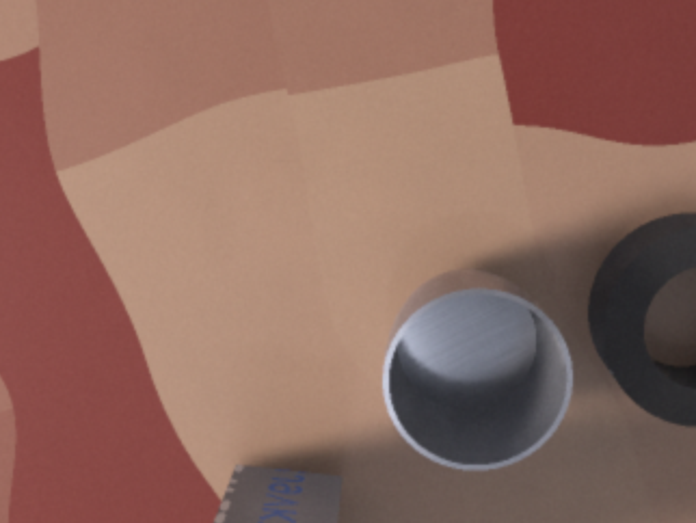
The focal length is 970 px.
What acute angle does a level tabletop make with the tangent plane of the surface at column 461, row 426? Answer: 84 deg
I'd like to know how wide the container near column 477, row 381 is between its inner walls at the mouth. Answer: 4 cm
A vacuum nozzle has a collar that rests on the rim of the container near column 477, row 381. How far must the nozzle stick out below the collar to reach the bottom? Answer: 3 cm
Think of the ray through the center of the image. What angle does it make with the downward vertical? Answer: 12 deg
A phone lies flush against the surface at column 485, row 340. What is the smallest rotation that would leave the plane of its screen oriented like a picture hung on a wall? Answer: 90 deg
